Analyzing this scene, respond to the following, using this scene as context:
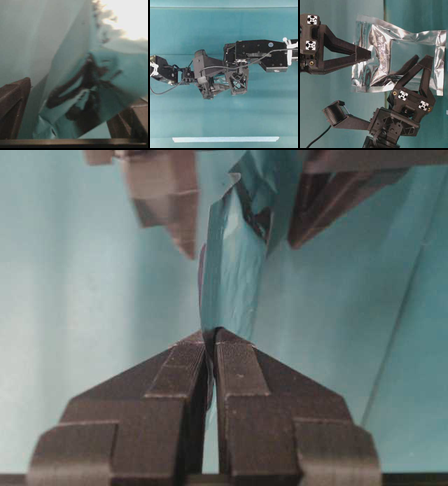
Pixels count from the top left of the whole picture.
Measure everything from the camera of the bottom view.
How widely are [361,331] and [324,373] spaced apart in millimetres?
43

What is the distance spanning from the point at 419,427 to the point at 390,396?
0.142 feet

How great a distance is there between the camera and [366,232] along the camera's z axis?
301mm

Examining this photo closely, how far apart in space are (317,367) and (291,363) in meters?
0.021

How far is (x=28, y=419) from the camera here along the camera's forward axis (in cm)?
37.4

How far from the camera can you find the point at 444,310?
1.081ft

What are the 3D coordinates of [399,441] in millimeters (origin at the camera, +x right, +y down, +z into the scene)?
(152, 100, 387)

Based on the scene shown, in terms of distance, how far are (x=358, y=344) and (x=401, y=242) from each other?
0.081m

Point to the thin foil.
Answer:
(231, 269)

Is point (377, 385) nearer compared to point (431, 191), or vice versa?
point (431, 191)

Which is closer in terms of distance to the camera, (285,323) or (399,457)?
(285,323)

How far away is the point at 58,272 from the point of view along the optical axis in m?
0.312

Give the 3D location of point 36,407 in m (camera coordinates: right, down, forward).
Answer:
(-0.149, 0.067, 0.368)

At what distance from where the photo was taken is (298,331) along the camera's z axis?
334 mm

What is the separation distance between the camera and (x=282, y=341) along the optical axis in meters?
0.338

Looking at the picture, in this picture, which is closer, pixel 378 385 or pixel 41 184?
pixel 41 184

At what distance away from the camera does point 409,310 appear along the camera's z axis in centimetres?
32.9

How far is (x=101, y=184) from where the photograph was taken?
0.934 feet
